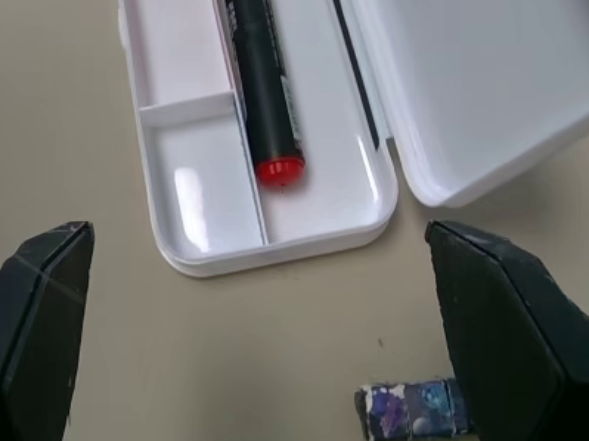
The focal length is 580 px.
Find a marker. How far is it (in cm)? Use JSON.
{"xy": [278, 161], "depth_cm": 20.5}
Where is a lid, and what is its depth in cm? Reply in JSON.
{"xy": [498, 14], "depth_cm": 16.1}
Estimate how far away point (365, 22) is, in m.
0.218
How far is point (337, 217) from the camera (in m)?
0.208
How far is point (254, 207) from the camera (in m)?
0.214
